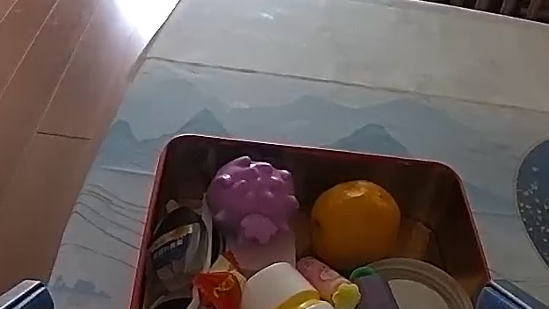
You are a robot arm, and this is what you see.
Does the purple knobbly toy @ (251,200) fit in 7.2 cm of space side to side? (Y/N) Y.
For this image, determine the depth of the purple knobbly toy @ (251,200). 35.3 cm or so.
